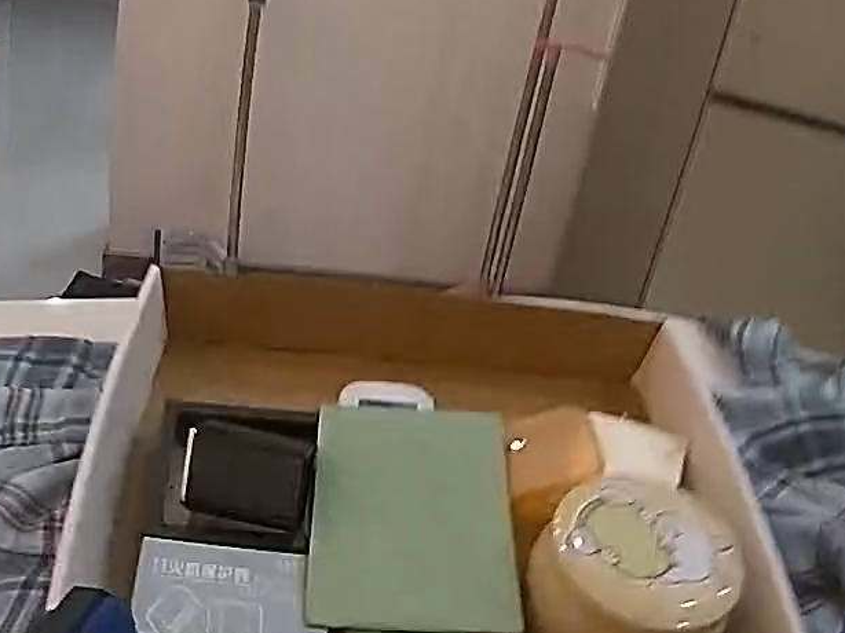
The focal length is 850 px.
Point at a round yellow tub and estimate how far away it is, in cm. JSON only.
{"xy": [637, 571], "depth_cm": 26.4}
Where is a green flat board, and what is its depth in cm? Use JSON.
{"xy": [417, 523], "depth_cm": 28.7}
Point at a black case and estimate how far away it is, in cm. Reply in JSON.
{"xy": [245, 475], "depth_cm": 27.3}
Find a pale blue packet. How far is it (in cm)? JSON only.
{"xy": [218, 592], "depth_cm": 25.2}
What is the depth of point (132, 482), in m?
0.302
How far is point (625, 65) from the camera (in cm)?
151.1
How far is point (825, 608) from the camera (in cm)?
33.2
